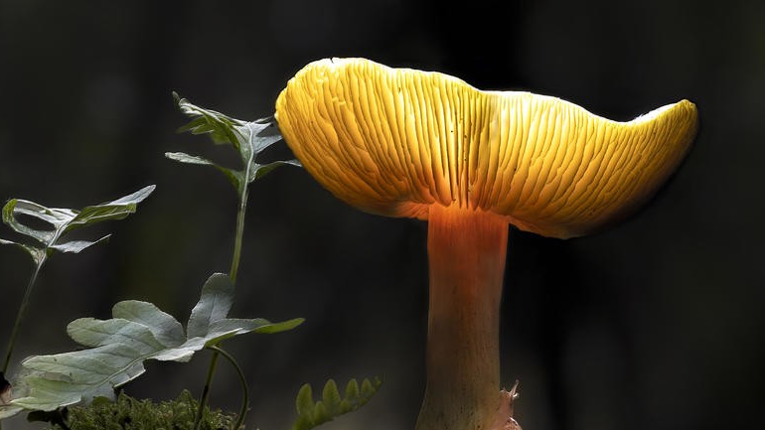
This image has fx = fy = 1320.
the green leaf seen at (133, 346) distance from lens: 26.0cm
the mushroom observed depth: 29.3cm
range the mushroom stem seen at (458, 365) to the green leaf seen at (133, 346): 7.5cm
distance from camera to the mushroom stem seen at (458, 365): 29.3cm
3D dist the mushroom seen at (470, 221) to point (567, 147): 3.4cm
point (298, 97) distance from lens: 27.3cm
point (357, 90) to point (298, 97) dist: 1.4cm
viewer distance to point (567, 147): 26.7cm
